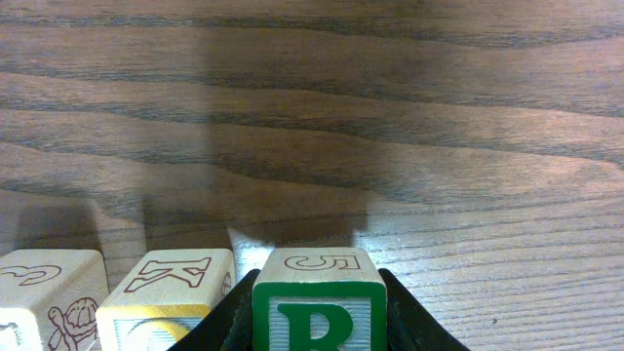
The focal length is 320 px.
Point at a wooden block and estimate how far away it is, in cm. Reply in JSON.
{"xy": [319, 287], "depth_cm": 7.0}
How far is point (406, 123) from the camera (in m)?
0.103
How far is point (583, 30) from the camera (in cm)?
9.9
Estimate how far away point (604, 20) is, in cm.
9.8
